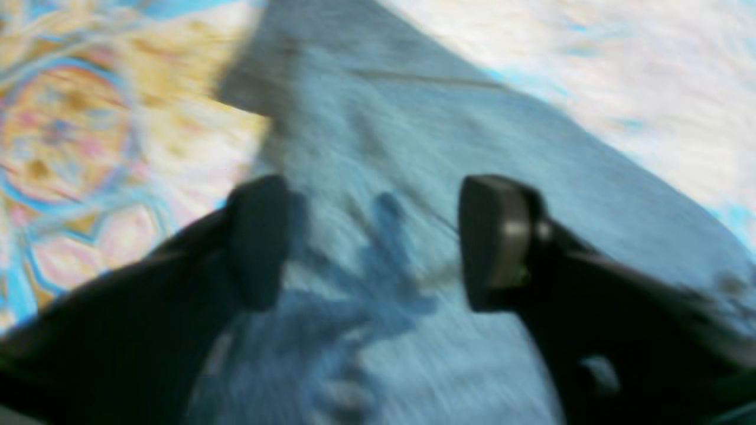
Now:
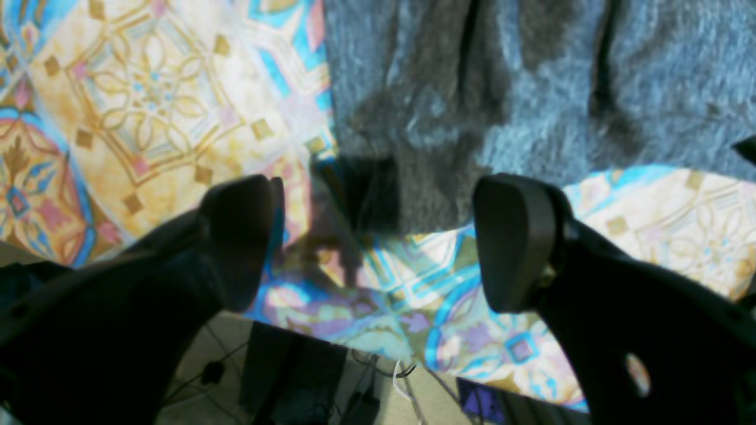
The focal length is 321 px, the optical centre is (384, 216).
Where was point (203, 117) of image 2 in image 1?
out of view
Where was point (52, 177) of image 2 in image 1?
out of view
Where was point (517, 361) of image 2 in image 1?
out of view
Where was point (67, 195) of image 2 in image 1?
out of view
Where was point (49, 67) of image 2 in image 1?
out of view
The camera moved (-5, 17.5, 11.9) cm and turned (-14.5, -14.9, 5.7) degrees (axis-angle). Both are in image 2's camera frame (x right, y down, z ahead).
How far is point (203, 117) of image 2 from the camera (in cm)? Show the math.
In image 1: out of view, so can't triangulate
Depth ≈ 13.2 cm
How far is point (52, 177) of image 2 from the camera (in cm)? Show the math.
In image 1: out of view, so can't triangulate
Depth ≈ 14.0 cm
